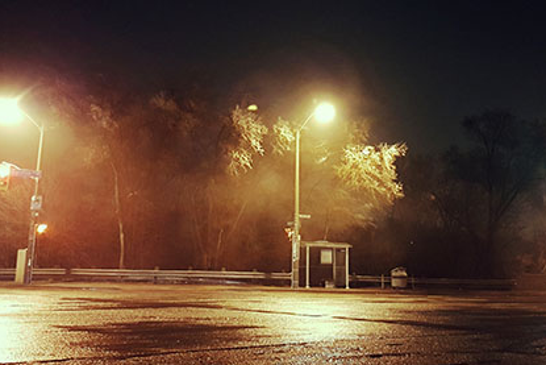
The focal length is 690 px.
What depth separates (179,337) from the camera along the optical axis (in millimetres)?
10883

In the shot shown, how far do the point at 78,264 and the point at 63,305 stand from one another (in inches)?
1225

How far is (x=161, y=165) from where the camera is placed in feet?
141

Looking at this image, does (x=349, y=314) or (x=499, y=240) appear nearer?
(x=349, y=314)

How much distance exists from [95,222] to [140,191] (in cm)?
521

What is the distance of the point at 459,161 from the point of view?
54617 millimetres

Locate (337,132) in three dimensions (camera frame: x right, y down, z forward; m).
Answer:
(3.82, -2.98, 41.28)

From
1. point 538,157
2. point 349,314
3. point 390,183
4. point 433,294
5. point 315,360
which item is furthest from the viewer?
point 538,157

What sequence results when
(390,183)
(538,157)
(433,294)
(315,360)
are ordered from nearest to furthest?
(315,360)
(433,294)
(390,183)
(538,157)

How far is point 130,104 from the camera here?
42.8 meters

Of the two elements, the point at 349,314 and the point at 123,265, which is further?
the point at 123,265

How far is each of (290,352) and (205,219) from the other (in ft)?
117

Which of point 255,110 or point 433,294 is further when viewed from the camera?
point 255,110

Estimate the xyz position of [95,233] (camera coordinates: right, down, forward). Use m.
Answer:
(-12.42, 3.59, 48.14)

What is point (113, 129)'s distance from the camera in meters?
41.9

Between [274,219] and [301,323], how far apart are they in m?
31.0

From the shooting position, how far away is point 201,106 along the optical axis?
137 ft

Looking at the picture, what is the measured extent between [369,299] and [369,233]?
85.8 feet

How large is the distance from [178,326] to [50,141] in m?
34.2

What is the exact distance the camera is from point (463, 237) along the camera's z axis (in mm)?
54585

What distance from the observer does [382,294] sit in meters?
31.1

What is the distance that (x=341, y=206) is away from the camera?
42.0 meters

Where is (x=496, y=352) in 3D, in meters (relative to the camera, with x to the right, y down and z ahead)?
(3.16, 2.40, 10.06)
